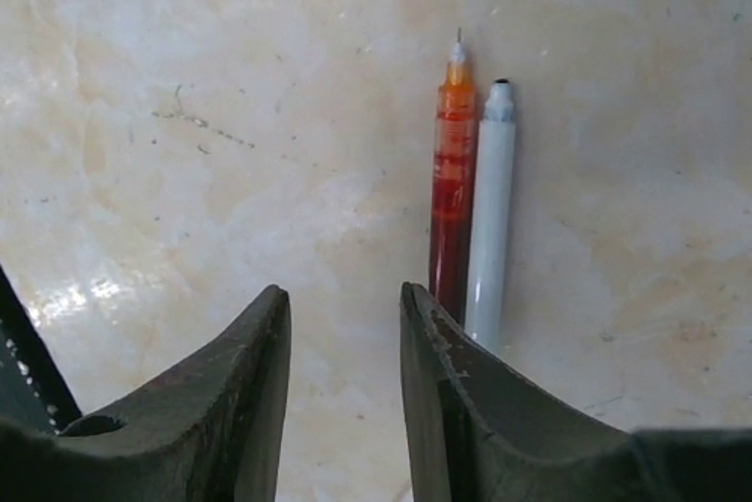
Give the along-axis distance from the fingertip plane to the white pen @ <493, 180>.
(A) 3.5 cm
(B) 5.4 cm
-> A
How far left/right must the TCP travel to sit in line with the white pen @ <493, 180>?
(A) right 3.8 cm
(B) left 3.8 cm
-> A
